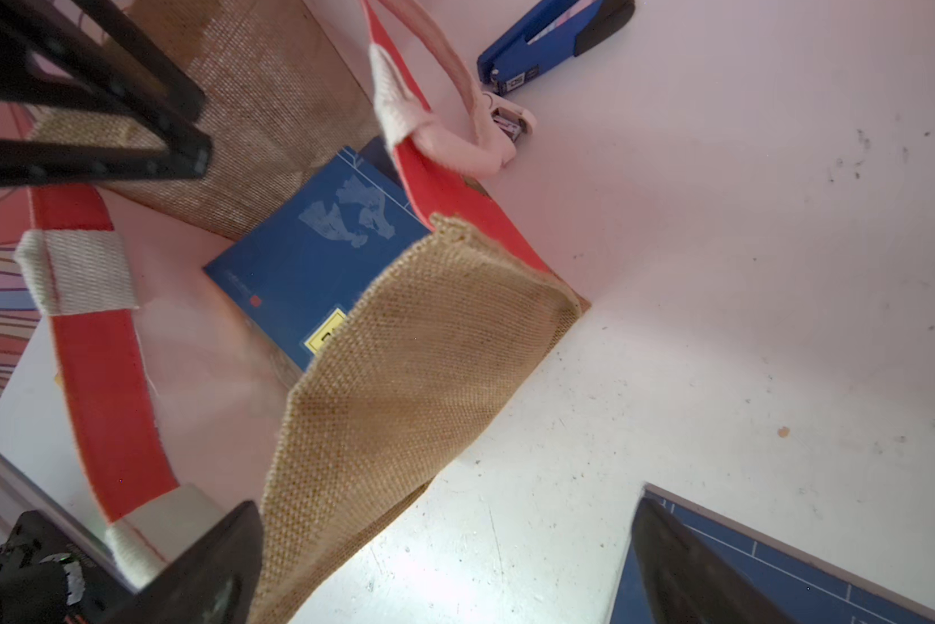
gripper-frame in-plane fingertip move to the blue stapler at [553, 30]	right by 10 cm and up by 15 cm
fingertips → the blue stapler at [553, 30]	42 cm
